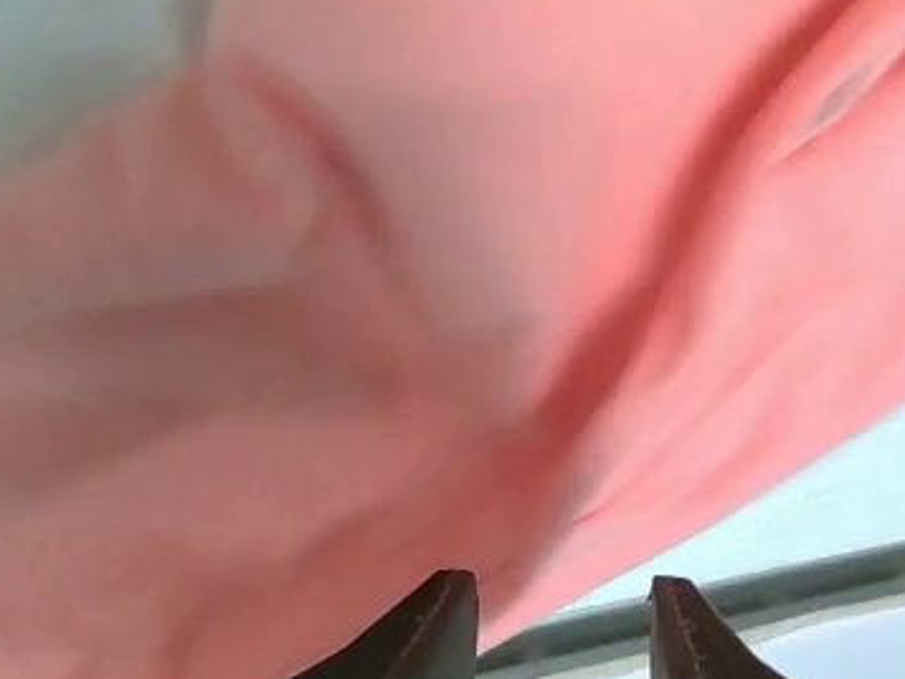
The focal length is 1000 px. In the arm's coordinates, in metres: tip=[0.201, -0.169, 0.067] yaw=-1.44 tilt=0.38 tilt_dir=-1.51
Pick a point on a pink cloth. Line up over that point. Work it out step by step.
Pink cloth: at (558, 196)
Spot straight below the gripper: (446, 332)
Gap right in the picture ≈ 0.023 m
Gap up in the picture ≈ 0.024 m
Picture right, in the arm's axes = (cos(yaw), sin(yaw)) = (cos(-1.44), sin(-1.44)) = (0.130, -0.991)
Picture up, in the arm's axes = (-sin(yaw), cos(yaw)) = (0.991, 0.130)
Move = gap right * picture right + gap up * picture up = 0.023 * (0.130, -0.991) + 0.024 * (0.991, 0.130) = (0.027, -0.020) m
Goal = tip + move = (0.201, -0.169) + (0.027, -0.020) = (0.228, -0.189) m
Length of the move = sqrt(0.027^2 + (-0.020)^2) = 0.034 m
Already lined up (within 0.02 m)? 0.034 >= 0.02, so no
